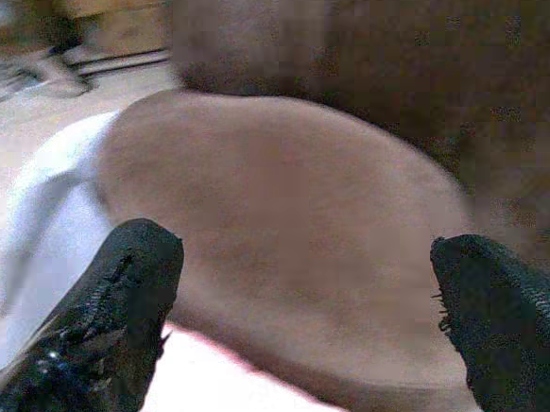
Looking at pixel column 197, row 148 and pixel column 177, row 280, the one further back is pixel column 197, row 148.
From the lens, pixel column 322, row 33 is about 28 inches away.
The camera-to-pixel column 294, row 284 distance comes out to 15 inches.
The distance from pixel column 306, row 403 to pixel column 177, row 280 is 12 inches.
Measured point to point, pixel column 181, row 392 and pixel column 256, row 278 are 5 inches apart.
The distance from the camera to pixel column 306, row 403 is 14 inches.
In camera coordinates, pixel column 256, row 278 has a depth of 15 inches.
